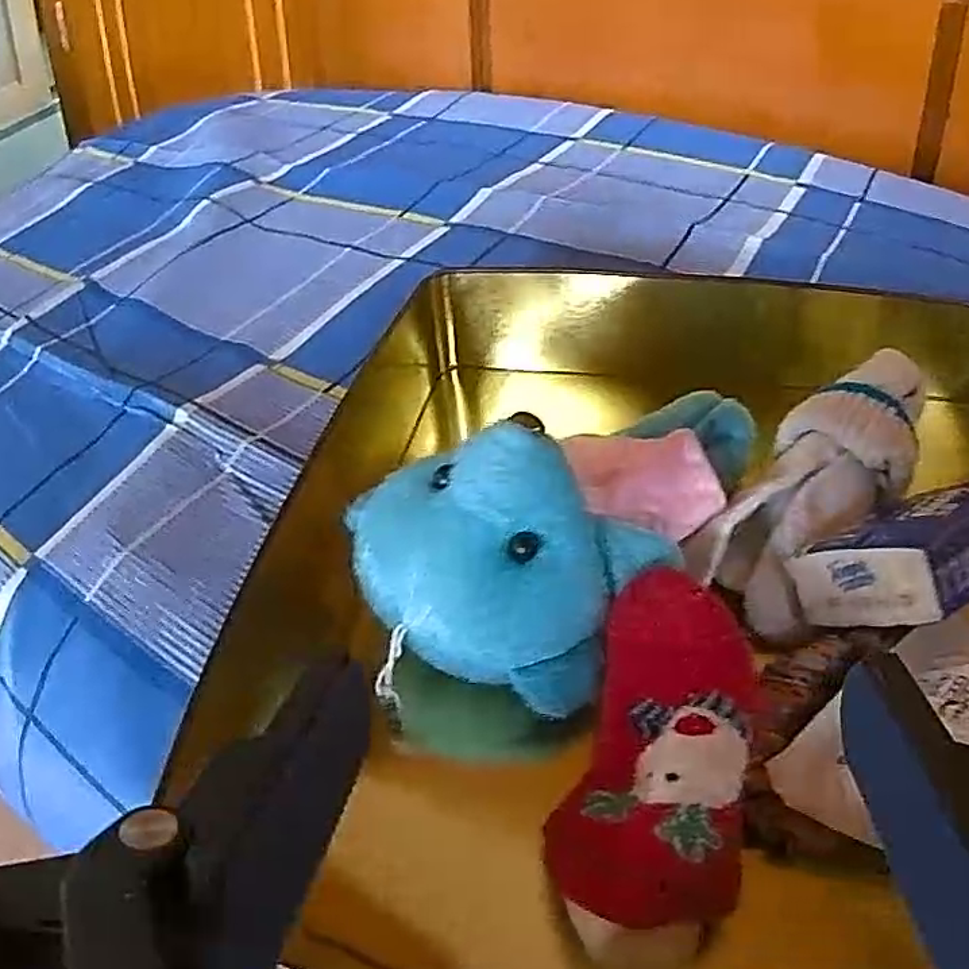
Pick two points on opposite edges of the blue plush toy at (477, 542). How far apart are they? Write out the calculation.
Actual size ≈ 7.4 cm
Endpoints: (395, 472), (599, 647)
Size in pixels = √((599 − 395)² + (647 − 472)²) = 269 px
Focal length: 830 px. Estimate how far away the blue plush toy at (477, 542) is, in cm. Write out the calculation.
Depth = focal length × actual size / size in pixels = 830 × 7.4 / 269 = 22.8 cm
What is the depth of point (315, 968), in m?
0.18
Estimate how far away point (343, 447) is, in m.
0.27
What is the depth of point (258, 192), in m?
0.52
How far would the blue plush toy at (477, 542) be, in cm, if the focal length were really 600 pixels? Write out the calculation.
Depth = focal length × actual size / size in pixels = 600 × 7.4 / 269 = 16.5 cm
